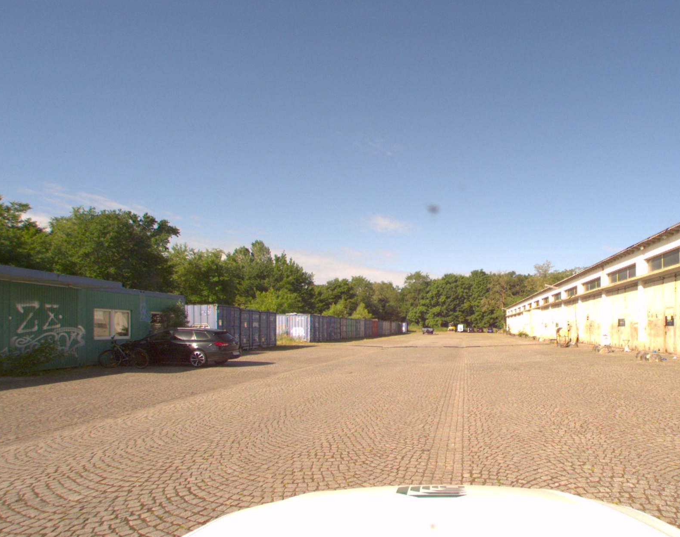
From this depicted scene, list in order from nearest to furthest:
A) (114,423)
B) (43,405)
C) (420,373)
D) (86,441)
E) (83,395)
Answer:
(86,441)
(114,423)
(43,405)
(83,395)
(420,373)

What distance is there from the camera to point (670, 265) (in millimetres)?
16837

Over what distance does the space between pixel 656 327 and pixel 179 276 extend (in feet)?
185

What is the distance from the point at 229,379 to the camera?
1272 cm

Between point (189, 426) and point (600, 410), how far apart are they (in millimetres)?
6679

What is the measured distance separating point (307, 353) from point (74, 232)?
103 feet

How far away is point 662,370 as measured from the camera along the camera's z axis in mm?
10900

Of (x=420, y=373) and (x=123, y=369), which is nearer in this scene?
(x=420, y=373)

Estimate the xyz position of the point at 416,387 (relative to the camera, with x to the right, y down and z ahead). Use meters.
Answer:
(1.98, 2.96, 10.14)

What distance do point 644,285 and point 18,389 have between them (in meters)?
24.6

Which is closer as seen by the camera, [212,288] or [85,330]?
[85,330]

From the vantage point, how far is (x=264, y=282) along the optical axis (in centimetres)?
7387

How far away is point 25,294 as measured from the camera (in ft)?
50.2

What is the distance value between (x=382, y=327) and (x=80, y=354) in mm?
59814

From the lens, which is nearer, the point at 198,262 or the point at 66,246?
the point at 66,246

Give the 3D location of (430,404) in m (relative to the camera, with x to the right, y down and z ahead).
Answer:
(1.81, 2.65, 7.84)

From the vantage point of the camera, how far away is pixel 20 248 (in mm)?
37496

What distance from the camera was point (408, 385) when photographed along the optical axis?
10.4 meters

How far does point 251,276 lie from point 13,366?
62.2 metres

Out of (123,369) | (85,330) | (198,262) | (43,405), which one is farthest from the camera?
(198,262)

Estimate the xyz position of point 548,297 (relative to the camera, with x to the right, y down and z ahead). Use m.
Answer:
(23.93, 3.10, 44.27)

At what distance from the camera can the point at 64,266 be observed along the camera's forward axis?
133 feet

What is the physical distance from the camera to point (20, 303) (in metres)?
15.1
